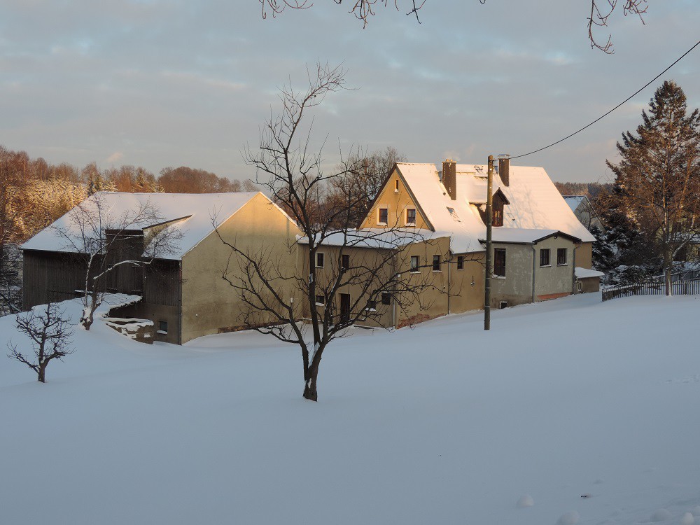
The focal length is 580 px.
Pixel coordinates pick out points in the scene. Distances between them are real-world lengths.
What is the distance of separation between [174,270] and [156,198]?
8594 mm

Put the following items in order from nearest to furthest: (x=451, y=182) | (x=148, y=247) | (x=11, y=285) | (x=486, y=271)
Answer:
(x=486, y=271), (x=148, y=247), (x=451, y=182), (x=11, y=285)

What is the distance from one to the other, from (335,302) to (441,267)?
6.45m

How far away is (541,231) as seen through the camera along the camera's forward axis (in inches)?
1430

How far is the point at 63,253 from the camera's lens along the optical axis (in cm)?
3472

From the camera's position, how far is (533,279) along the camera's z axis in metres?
34.6

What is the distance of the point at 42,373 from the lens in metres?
16.4

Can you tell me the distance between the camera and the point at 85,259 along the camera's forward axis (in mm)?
31391

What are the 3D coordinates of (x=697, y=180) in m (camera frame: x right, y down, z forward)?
(18.49, -4.38, 31.08)

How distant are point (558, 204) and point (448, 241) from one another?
14.9 meters

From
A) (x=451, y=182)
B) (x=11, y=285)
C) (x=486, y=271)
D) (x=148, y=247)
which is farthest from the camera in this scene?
(x=11, y=285)

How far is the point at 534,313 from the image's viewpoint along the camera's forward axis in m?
30.9

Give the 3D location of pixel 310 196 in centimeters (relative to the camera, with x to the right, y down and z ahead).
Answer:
(-84, -140, 1240)

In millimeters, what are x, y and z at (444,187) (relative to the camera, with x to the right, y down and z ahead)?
(6567, -5248, 40750)

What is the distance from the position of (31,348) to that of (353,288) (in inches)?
648

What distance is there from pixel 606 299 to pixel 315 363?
25834mm

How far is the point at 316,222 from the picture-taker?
15.3 metres

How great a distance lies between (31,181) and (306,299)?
196 ft

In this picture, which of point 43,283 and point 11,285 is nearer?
point 43,283

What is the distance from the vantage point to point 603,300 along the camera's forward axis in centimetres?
3244

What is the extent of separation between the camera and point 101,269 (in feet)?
99.2

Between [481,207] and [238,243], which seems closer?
[238,243]

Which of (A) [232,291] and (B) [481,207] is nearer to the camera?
(A) [232,291]
